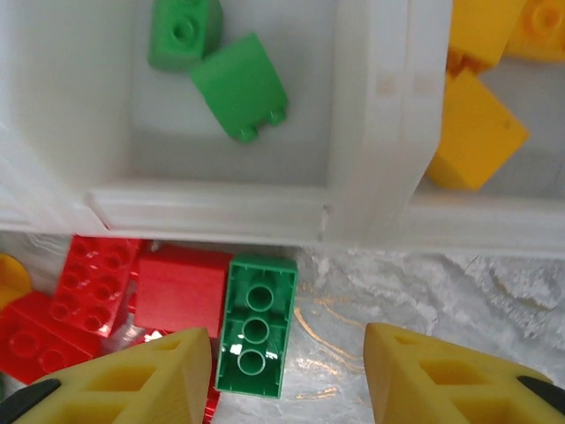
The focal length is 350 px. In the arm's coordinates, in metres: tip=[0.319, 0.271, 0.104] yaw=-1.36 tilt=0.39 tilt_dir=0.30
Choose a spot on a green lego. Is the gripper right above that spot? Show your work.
Green lego: at (261, 283)
Going straight down, the gripper lands at: (291, 282)
Offset right in the picture ~ -0.013 m
Offset up in the picture ~ 0.001 m
Picture right, in the arm's axes = (cos(yaw), sin(yaw)) = (cos(-1.36), sin(-1.36)) = (0.209, -0.978)
Picture up, in the arm's axes = (-sin(yaw), cos(yaw)) = (0.978, 0.209)
Move = offset right * picture right + offset up * picture up = -0.013 * (0.209, -0.978) + 0.001 * (0.978, 0.209) = (-0.002, 0.013) m
Goal = tip + move = (0.319, 0.271) + (-0.002, 0.013) = (0.317, 0.284) m
Length of the move = sqrt((-0.002)**2 + 0.013**2) = 0.013 m
Lined up (within 0.02 m)? 0.013 < 0.02, so yes
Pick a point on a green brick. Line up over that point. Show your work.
Green brick: at (187, 26)
Going straight down, the gripper lands at: (291, 282)
Offset right in the picture ~ -0.041 m
Offset up in the picture ~ 0.110 m
Picture right, in the arm's axes = (cos(yaw), sin(yaw)) = (cos(-1.36), sin(-1.36)) = (0.209, -0.978)
Picture up, in the arm's axes = (-sin(yaw), cos(yaw)) = (0.978, 0.209)
Move = offset right * picture right + offset up * picture up = -0.041 * (0.209, -0.978) + 0.110 * (0.978, 0.209) = (0.099, 0.063) m
Goal = tip + move = (0.319, 0.271) + (0.099, 0.063) = (0.418, 0.334) m
Length of the move = sqrt(0.099**2 + 0.063**2) = 0.117 m
Lined up before the move (within 0.02 m)? 0.117 >= 0.02, so no
